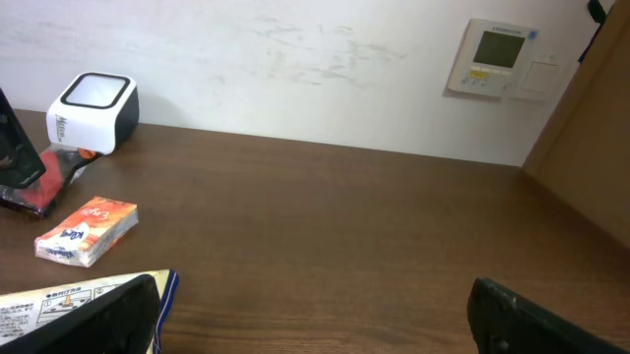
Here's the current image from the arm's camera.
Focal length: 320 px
Query: teleop check: sideways distance from claw to the small orange carton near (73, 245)? Round it.
Result: left 21 centimeters
Query: Tool tip moves 30 centimeters along its heading. Still short of the small orange carton afterwards?
Result: nope
